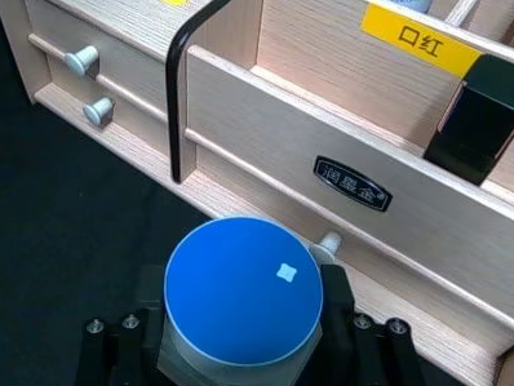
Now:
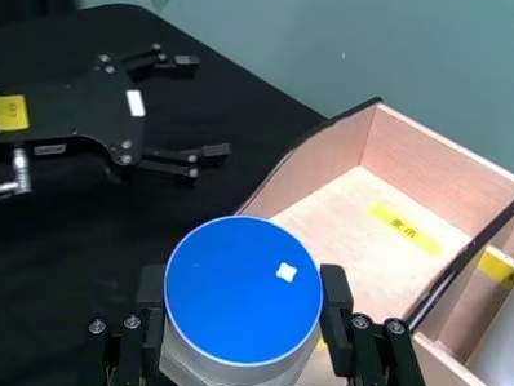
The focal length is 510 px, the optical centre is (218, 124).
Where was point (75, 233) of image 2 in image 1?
out of view
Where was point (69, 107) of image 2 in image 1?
out of view
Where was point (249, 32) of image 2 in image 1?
out of view
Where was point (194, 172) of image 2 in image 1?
out of view
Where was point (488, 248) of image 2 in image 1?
out of view
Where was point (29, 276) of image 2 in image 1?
out of view
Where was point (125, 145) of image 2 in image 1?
out of view
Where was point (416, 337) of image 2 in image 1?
out of view
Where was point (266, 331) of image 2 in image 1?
moved
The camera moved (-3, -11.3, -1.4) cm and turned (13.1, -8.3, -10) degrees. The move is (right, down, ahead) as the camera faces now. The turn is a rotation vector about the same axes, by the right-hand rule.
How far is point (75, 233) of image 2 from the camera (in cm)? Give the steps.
Same point in image 1: out of view, so can't triangulate
Depth by eye ≈ 41.3 cm
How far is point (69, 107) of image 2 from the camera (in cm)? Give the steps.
Same point in image 1: out of view, so can't triangulate
Depth by eye ≈ 31.1 cm
